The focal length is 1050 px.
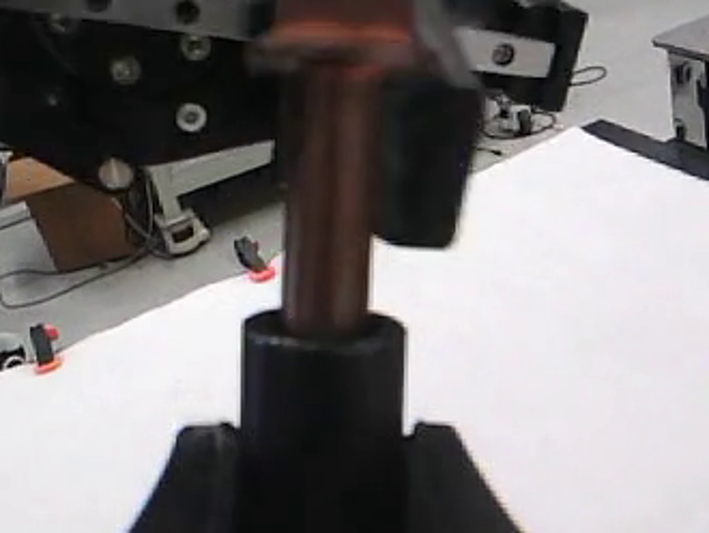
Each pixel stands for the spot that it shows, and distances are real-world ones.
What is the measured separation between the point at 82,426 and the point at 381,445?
57.2 centimetres

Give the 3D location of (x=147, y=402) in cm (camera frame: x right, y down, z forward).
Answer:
(-12.9, 8.5, 65.9)

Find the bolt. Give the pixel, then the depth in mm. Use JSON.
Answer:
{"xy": [323, 198], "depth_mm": 109}

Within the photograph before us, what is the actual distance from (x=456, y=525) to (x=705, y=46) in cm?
80.4

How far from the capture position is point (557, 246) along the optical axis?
28.26 inches

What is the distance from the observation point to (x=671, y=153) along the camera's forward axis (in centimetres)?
80.6

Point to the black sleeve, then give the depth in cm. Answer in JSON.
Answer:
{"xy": [323, 420], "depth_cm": 10.9}

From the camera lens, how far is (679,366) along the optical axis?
22.84 inches

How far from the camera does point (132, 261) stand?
246.8 centimetres

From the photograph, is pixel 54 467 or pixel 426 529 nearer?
pixel 426 529

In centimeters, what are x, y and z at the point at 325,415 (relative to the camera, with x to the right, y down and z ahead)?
(-0.3, 1.5, 10.9)

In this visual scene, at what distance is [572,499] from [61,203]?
6.765 feet

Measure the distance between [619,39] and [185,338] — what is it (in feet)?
8.39

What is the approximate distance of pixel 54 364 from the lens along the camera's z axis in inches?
28.43

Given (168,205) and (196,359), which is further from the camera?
(168,205)

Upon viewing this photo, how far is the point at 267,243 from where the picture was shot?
2391mm

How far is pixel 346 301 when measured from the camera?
0.11 metres

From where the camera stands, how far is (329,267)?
111mm

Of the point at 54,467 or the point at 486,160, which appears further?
the point at 486,160
